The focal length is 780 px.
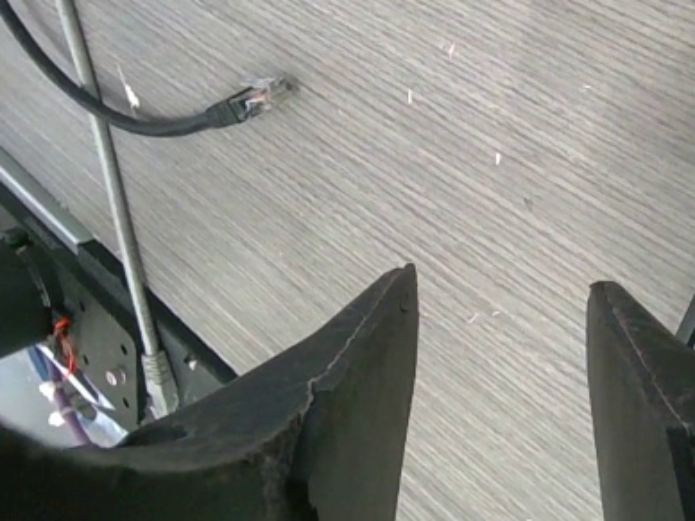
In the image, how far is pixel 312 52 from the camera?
0.828 ft

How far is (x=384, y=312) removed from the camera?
120 millimetres

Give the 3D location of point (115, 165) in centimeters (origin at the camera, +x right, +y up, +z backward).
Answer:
(-10.5, 4.5, -38.6)

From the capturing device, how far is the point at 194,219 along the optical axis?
1.149 feet

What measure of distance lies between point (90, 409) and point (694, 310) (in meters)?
0.430

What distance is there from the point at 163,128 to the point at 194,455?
28.2 centimetres

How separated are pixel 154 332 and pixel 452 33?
0.257 m

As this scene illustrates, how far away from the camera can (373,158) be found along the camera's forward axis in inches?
9.82

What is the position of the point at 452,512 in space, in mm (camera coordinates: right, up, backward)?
(39, -92, -287)

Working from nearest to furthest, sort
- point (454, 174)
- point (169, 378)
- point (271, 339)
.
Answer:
point (454, 174)
point (271, 339)
point (169, 378)

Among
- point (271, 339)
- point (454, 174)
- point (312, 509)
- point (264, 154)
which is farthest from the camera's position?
point (271, 339)

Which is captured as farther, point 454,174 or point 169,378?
point 169,378

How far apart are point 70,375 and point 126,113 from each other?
0.208m

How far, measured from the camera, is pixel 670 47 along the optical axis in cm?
16.0

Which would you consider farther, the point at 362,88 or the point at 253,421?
the point at 362,88

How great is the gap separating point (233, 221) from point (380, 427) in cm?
22.2

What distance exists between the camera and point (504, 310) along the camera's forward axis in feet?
0.755

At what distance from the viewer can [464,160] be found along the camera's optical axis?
0.220 m

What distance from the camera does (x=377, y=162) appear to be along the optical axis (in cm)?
24.9

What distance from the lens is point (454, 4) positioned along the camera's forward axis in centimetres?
20.3

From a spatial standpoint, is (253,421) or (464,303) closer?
(253,421)

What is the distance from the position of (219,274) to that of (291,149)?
9.0 centimetres

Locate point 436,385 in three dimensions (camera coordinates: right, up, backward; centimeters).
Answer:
(3.1, -4.3, -26.7)
